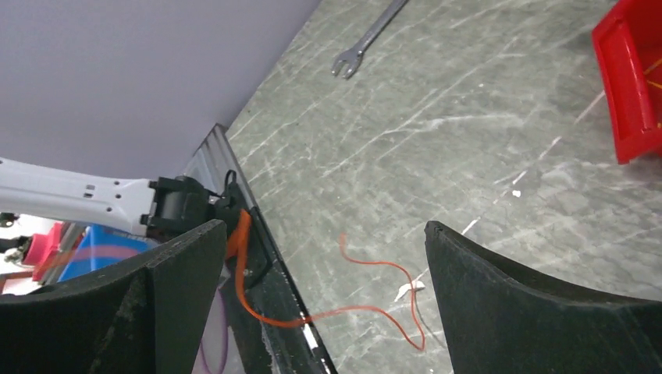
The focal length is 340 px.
Straight-line distance, gripper fingertips to the steel wrench near (350, 58) in m? Reply in plain English. The fingertips are 0.42 m from the steel wrench near (350, 58).
Is the gripper going to be short of the red bin near (628, 30) even after moving 0.37 m in the direction it points? (Y/N) N
Side offset from my fingertips to the red bin near (628, 30) in m? Reply in plain English. For the red bin near (628, 30): 0.22 m right.
